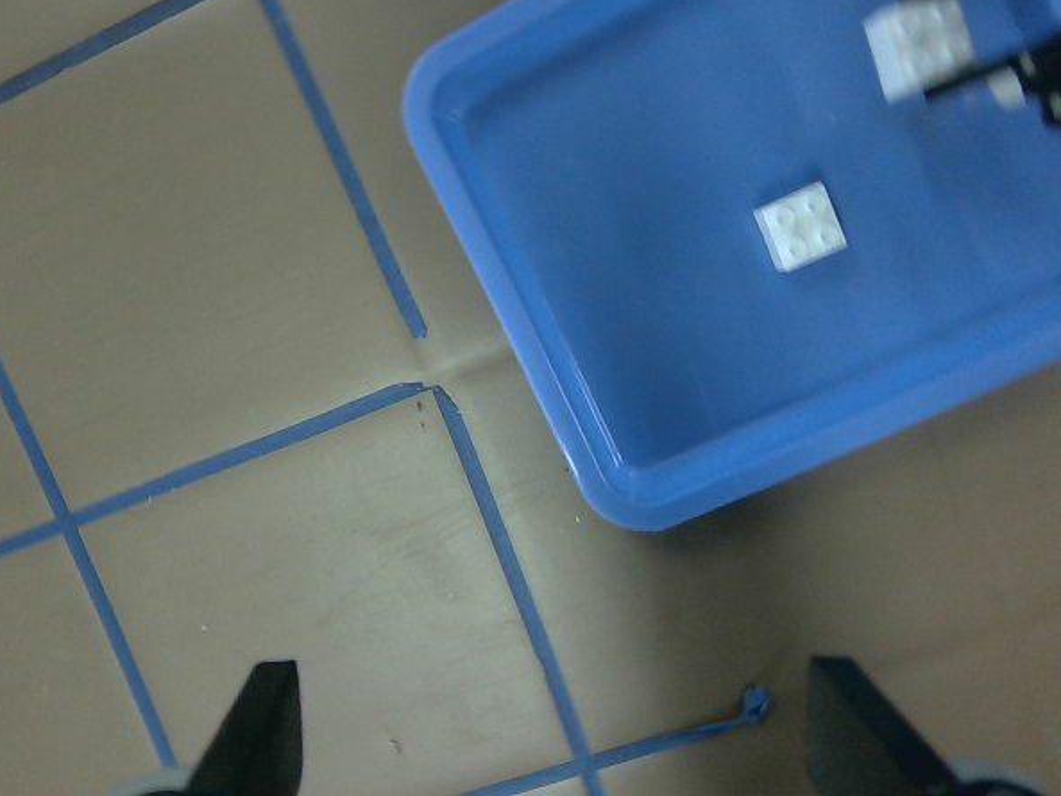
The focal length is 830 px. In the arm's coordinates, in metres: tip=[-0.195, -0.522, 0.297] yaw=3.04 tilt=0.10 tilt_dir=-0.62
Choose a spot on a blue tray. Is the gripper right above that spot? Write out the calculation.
Blue tray: at (602, 129)
Spot straight below the gripper: (564, 450)
Gap right in the image ≈ 0.021 m
Gap up in the image ≈ 0.170 m
Image right, in the arm's axes = (cos(yaw), sin(yaw)) = (cos(3.04), sin(3.04)) = (-0.995, 0.101)
Image up, in the arm's axes = (-sin(yaw), cos(yaw)) = (-0.101, -0.995)
Move = gap right × image right + gap up × image up = 0.021 × (-0.995, 0.101) + 0.170 × (-0.101, -0.995) = (-0.038, -0.167) m
Goal = tip + move = (-0.195, -0.522) + (-0.038, -0.167) = (-0.233, -0.689) m
Length of the move = √((-0.038)² + (-0.167)²) = 0.171 m
Lined up (within 0.02 m)? 0.171 ≥ 0.02, so no
